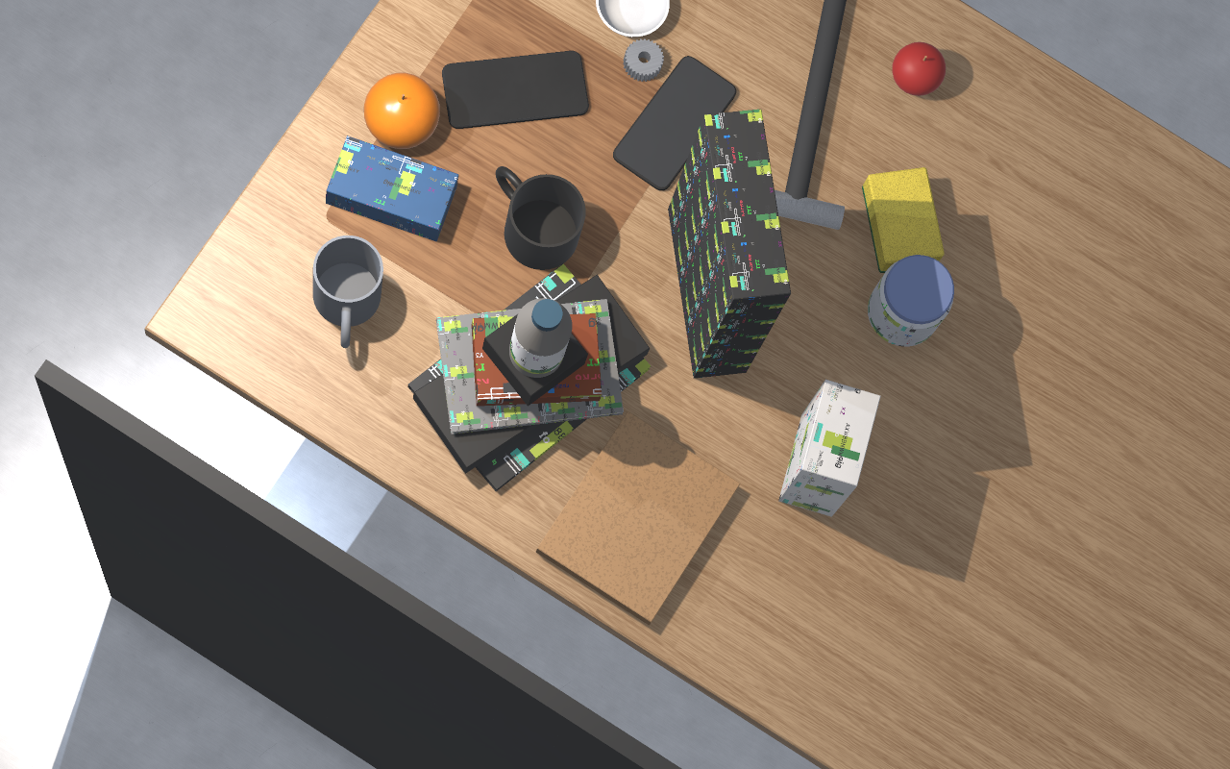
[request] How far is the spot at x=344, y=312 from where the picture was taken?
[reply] about 3.05 m
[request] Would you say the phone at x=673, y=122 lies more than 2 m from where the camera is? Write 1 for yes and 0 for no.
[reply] 1
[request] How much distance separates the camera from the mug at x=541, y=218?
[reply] about 3.18 m
